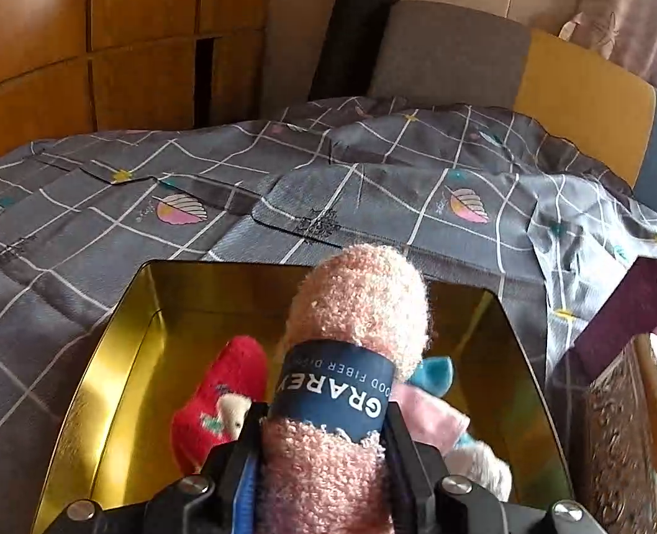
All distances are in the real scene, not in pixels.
Can you estimate how far the spot at (x=17, y=283) is from the spot at (x=538, y=123)? A rough figure will do.

roughly 106 cm

What is the distance between the camera and the spot at (x=299, y=459)? A rough figure will do.

roughly 8 cm

What's the z-distance of the spot at (x=255, y=320) from the camera? A rough figure will do.

roughly 30 cm

